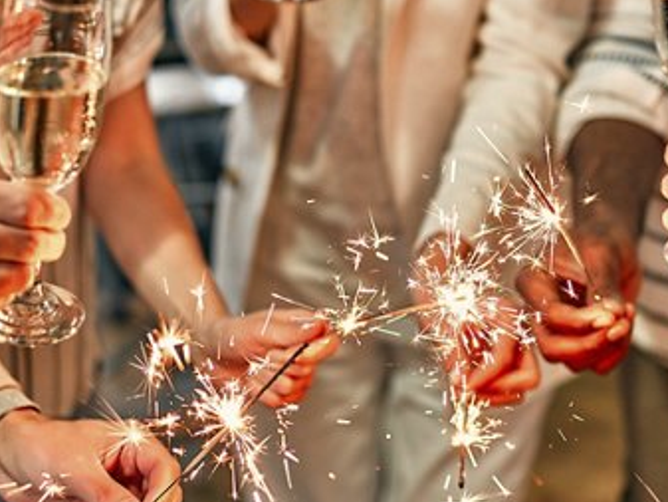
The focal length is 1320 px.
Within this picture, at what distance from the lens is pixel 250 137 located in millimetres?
1521

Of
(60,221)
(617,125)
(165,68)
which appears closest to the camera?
(60,221)

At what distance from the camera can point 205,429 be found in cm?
90

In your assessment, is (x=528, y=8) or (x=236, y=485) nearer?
(x=236, y=485)

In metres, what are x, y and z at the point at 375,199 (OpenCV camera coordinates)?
(0.05, -0.06, 1.45)

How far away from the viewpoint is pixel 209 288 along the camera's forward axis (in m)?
1.10

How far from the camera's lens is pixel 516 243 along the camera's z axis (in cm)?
105

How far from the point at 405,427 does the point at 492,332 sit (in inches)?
21.2

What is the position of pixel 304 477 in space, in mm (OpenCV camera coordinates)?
(-32, 242, 1413)

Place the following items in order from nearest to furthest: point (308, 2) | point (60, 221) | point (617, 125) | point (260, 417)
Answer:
point (60, 221), point (260, 417), point (617, 125), point (308, 2)

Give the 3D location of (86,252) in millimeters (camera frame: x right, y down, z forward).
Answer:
(-234, 2, 1252)

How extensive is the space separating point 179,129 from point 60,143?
6.28 feet

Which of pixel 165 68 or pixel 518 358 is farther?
pixel 165 68

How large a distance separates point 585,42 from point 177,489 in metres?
0.73

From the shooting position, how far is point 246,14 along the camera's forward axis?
141 cm

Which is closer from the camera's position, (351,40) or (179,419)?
(179,419)

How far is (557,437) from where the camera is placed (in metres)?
1.16

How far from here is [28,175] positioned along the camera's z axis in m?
0.87

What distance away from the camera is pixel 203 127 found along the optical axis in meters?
2.80

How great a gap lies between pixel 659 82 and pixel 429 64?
0.31 m

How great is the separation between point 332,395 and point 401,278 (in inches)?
13.8

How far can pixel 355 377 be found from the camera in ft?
4.79

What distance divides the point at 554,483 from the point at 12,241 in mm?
1643
